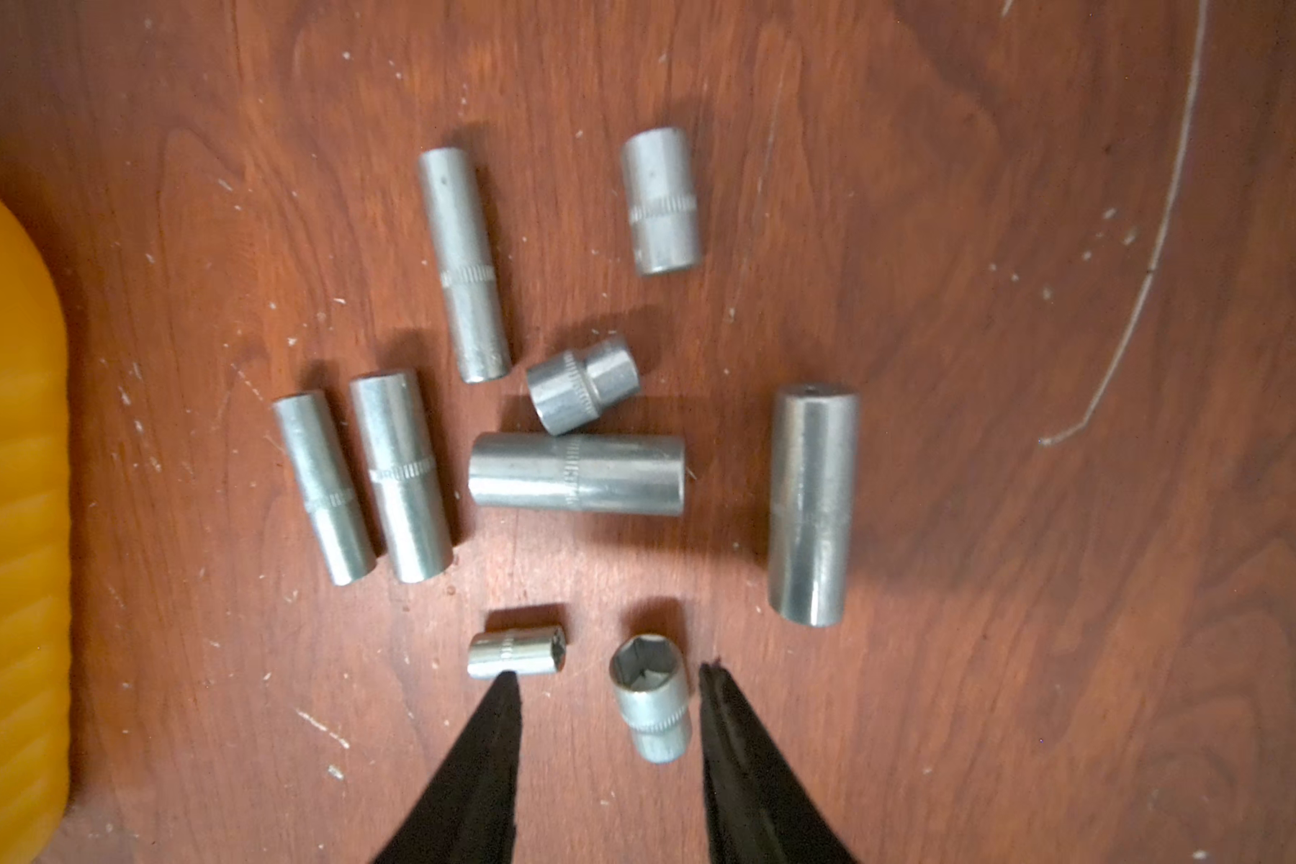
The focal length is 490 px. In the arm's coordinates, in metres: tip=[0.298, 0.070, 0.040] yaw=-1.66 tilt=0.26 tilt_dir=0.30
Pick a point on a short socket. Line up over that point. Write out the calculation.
Short socket: at (652, 707)
Spot straight below the gripper: (636, 610)
Gap right in the image ≈ 0.005 m
Gap up in the image ≈ -0.012 m
Image right, in the arm's axes = (cos(yaw), sin(yaw)) = (cos(-1.66), sin(-1.66)) = (-0.089, -0.996)
Image up, in the arm's axes = (-sin(yaw), cos(yaw)) = (0.996, -0.089)
Move = gap right × image right + gap up × image up = 0.005 × (-0.089, -0.996) + (-0.012) × (0.996, -0.089) = (-0.012, -0.004) m
Target = tip + move = (0.298, 0.070) + (-0.012, -0.004) = (0.286, 0.066) m
Distance to move = √((-0.012)² + (-0.004)²) = 0.013 m
Lined up before moving (within 0.02 m)? 0.013 < 0.02, so yes
